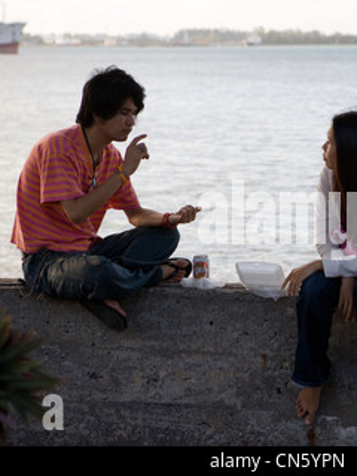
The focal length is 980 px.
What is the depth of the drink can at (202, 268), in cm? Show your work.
Opposite edges: (201, 254), (201, 279)
Physical span ≈ 10.5 cm
Span in the image = 279 - 254 = 25 px
Distance = focal length × physical span / span in the image = 980 × 10.5 / 25 = 411.6 cm
